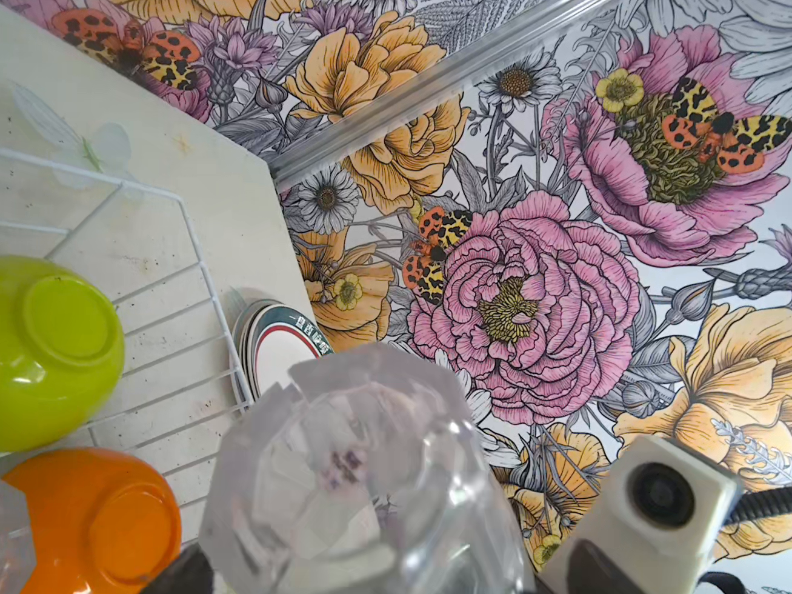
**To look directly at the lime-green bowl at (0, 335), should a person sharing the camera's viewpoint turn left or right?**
left

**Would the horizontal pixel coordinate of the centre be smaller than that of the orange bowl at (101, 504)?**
no

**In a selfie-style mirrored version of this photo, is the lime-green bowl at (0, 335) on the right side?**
yes

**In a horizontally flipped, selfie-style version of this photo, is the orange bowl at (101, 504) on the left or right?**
right

